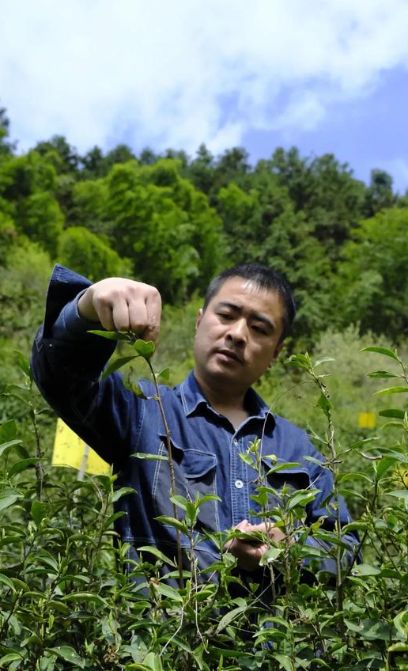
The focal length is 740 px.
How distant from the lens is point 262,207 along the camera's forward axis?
3662cm

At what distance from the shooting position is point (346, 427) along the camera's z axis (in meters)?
10.2

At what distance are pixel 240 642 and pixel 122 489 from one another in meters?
0.26

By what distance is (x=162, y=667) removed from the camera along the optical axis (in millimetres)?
827

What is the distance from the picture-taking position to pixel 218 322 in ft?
6.60

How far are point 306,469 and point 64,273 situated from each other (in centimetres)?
71

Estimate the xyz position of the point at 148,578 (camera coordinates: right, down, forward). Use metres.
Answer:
(-0.08, 0.35, 1.06)

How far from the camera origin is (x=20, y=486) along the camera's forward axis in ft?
4.36

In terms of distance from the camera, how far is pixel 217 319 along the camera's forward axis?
202 centimetres

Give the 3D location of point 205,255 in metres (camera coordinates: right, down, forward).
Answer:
(0.11, -4.42, 41.30)

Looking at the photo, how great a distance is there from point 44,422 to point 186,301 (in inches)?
1061

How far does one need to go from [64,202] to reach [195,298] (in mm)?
13744

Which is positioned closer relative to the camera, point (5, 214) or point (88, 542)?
point (88, 542)

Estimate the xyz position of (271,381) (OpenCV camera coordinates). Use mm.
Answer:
(1543, 1056, 16916)

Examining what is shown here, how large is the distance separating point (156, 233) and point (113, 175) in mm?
3926

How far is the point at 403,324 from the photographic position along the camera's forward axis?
3478 cm

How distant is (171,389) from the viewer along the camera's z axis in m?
1.99

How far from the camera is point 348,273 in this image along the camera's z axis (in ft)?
126

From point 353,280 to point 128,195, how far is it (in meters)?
12.5

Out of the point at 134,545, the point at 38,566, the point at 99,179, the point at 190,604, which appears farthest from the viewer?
the point at 99,179

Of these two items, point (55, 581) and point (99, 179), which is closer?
point (55, 581)

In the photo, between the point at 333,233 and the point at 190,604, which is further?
the point at 333,233

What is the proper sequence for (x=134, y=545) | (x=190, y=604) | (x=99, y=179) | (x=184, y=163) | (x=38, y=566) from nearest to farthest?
1. (x=190, y=604)
2. (x=38, y=566)
3. (x=134, y=545)
4. (x=99, y=179)
5. (x=184, y=163)
